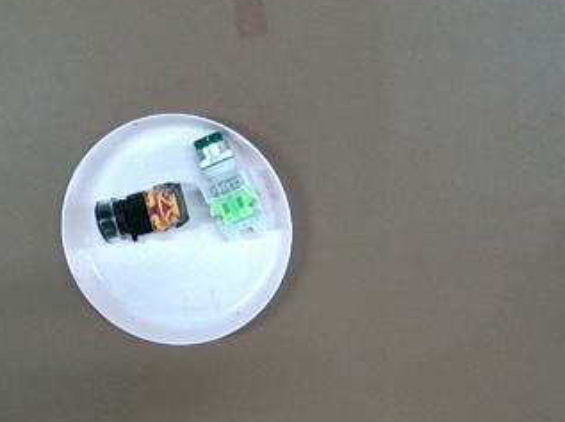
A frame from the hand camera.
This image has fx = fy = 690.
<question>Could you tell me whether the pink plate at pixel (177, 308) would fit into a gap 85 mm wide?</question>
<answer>no</answer>
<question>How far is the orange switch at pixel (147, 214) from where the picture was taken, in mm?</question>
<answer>534</answer>
